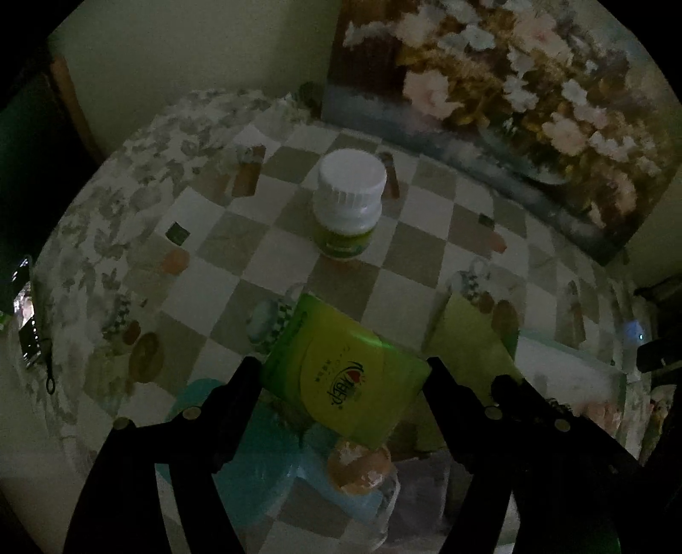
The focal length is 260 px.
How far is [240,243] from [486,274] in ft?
0.918

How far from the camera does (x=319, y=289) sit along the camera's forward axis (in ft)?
0.822

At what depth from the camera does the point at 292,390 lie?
0.103 metres

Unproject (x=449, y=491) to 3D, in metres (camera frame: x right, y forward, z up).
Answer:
(0.107, 0.183, -0.194)

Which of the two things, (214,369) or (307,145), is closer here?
(214,369)

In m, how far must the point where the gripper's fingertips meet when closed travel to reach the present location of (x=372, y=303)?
0.126

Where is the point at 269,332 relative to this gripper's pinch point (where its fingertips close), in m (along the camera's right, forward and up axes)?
(-0.064, 0.100, -0.002)

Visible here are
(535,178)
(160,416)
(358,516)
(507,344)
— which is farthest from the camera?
(535,178)

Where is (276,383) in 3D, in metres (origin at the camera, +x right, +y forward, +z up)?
(-0.027, 0.104, -0.038)

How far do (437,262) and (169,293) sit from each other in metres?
0.288

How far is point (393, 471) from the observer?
0.177 metres

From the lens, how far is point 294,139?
0.333 m

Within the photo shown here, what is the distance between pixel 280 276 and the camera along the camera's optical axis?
252 mm

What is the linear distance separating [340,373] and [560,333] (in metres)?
0.328

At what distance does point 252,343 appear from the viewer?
0.226 m

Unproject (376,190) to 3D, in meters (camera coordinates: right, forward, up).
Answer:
(0.026, 0.175, 0.072)

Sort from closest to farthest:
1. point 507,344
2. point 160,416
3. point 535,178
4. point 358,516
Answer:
point 358,516 < point 160,416 < point 507,344 < point 535,178

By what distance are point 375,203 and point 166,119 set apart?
1.662 ft

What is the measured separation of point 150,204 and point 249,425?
324 millimetres

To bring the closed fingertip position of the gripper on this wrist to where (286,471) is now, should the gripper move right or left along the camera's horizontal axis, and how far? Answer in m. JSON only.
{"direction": "left", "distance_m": 0.029}

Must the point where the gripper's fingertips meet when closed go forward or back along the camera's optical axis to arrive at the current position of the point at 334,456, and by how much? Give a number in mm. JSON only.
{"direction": "forward", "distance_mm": 33}

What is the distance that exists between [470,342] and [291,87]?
0.527 m

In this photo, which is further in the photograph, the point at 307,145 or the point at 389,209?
the point at 307,145

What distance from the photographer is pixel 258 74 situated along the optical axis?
37.4 cm

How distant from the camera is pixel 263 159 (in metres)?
0.308

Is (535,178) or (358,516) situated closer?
(358,516)

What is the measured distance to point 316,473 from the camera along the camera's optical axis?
167 mm
